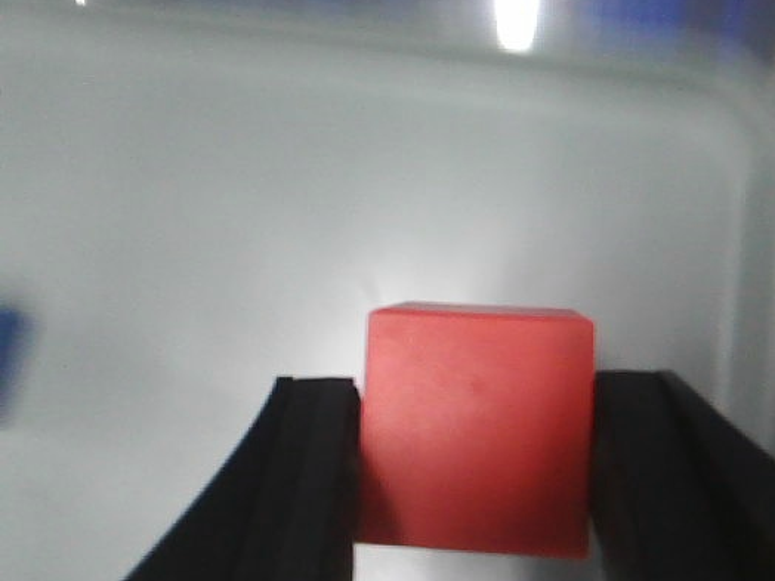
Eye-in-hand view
1. Find the true width of the red block near column 478, row 402. Give it in inches.
Approx. 1.4 in
2. Work out how far the red block near column 478, row 402 is from the camera's viewpoint. Give it in inches.
Approx. 4.3 in
